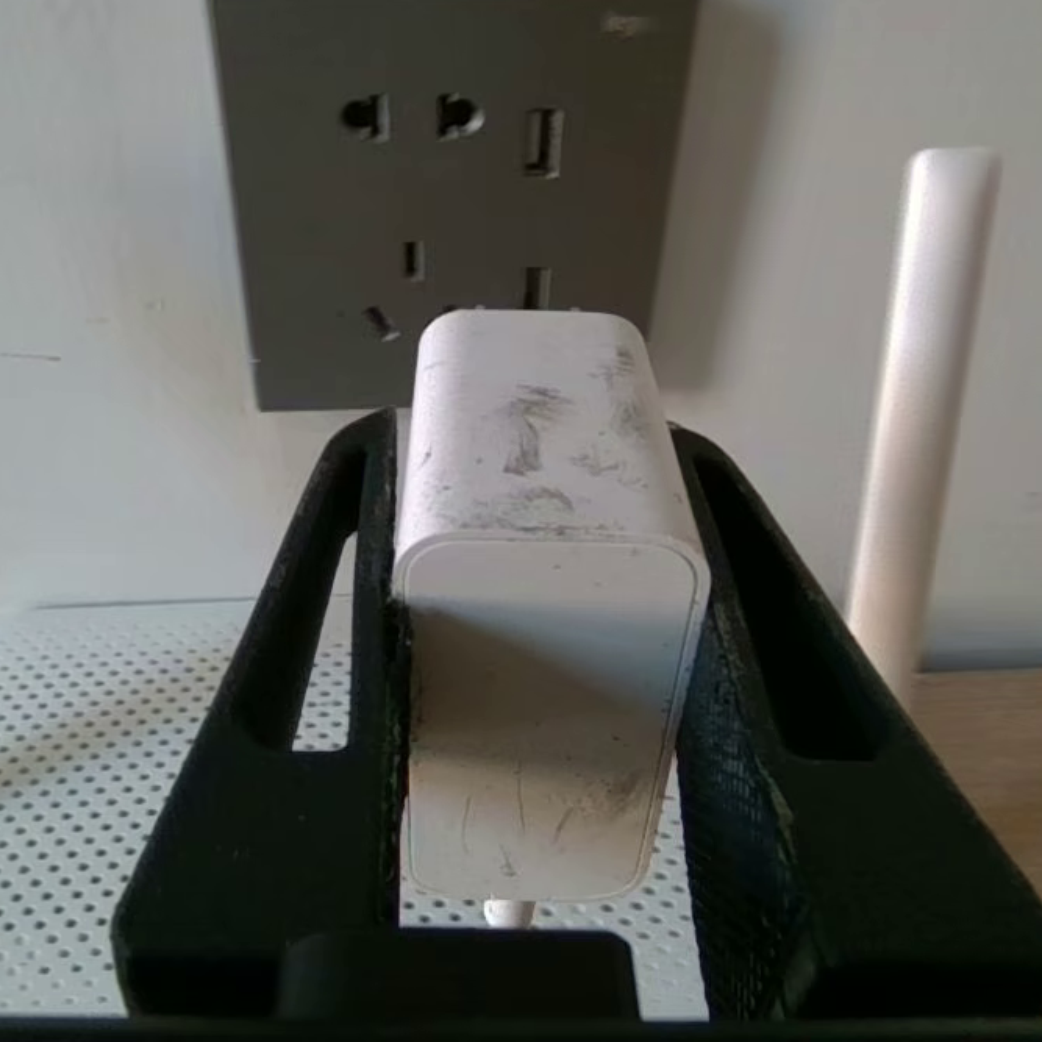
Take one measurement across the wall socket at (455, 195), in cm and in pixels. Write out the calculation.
Real size ~ 8.6 cm
Endpoints: (233, 195), (667, 195)
Size in pixels = 667 - 233 = 434 px
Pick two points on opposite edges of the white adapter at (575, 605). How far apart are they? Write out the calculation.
Real size ~ 2.8 cm
Endpoints: (405, 605), (705, 605)
Size in pixels = 705 - 405 = 300 px
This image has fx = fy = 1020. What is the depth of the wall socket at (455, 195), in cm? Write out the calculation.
Depth = focal length * real size / size in pixels = 1020 * 8.6 / 434 = 20.2 cm
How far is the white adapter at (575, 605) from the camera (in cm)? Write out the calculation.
Depth = focal length * real size / size in pixels = 1020 * 2.8 / 300 = 9.5 cm
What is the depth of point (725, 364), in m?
0.239
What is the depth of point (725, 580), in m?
0.097
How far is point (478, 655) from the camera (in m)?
0.098
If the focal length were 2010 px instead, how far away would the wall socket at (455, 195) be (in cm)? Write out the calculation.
Depth = focal length * real size / size in pixels = 2010 * 8.6 / 434 = 39.8 cm
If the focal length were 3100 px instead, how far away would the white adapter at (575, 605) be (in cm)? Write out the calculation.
Depth = focal length * real size / size in pixels = 3100 * 2.8 / 300 = 28.9 cm
